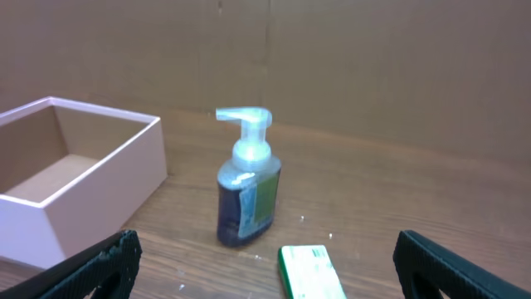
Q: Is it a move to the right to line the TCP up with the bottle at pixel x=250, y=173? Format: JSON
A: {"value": false}
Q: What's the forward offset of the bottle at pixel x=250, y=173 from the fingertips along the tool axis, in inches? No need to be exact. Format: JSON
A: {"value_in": 7}
